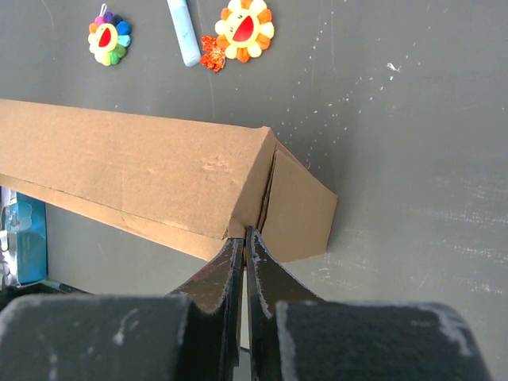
Measure the gap from the fingertips to the box @ [182, 184].
(A) 3.8 centimetres (B) 7.9 centimetres
Answer:
A
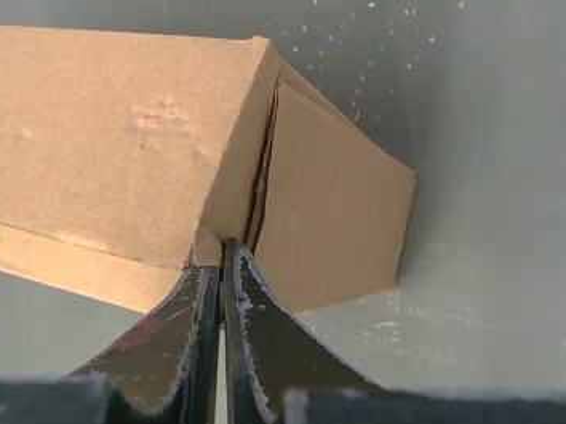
Measure the gap from the fingertips to the box @ [85, 162].
(A) 3.9 centimetres (B) 1.8 centimetres
Answer:
A
